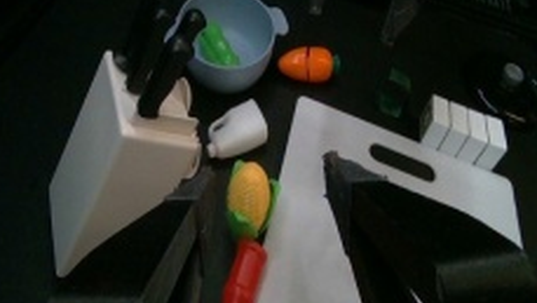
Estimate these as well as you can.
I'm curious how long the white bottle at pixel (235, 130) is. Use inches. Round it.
Approx. 3in

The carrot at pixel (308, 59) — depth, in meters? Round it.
Approx. 0.48m

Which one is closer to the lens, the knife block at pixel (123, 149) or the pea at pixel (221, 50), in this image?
The knife block

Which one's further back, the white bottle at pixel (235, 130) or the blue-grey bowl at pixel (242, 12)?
The blue-grey bowl

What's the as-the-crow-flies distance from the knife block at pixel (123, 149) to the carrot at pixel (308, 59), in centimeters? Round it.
Approx. 28cm

